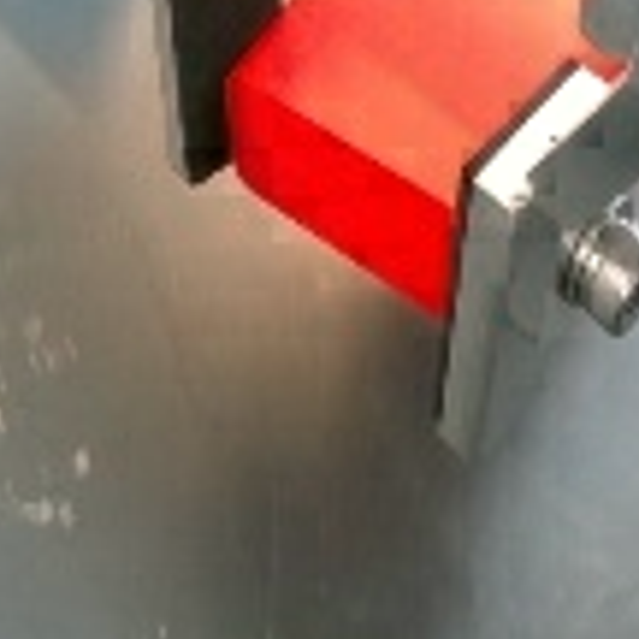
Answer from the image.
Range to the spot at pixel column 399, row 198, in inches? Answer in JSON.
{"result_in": 5.5}
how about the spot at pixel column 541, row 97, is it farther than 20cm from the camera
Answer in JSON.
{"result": false}
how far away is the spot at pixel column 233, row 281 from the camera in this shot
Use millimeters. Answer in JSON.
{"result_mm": 194}
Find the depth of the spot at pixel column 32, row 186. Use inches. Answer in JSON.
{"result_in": 8.2}
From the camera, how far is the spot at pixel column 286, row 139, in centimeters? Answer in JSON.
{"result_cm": 14.8}
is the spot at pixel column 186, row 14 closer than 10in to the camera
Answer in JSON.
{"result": true}
